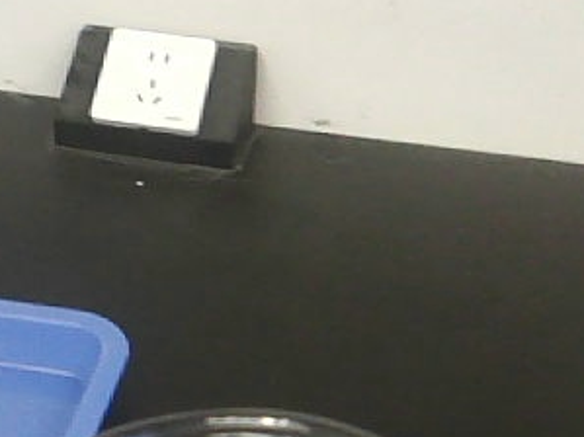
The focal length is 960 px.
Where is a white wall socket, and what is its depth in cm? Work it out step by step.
Position in the image: (155, 73)
Edge pixels: (101, 73), (207, 88)
Apparent size = sqrt((207 - 101)^2 + (88 - 73)^2) = 107 px
True size ≈ 8.6 cm
Distance from the camera = focal length * true size / apparent size = 960 * 8.6 / 107 = 77.2 cm
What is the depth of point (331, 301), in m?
0.62
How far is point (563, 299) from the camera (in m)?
0.64
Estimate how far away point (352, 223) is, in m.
0.70
